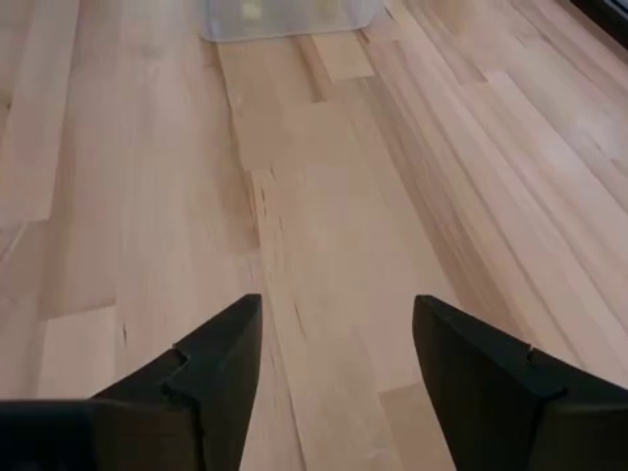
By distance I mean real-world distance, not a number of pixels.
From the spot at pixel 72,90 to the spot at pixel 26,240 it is 6.4 inches.
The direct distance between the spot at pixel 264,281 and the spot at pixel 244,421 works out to 7.2 inches.
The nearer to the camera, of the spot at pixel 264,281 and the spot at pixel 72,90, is the spot at pixel 264,281.
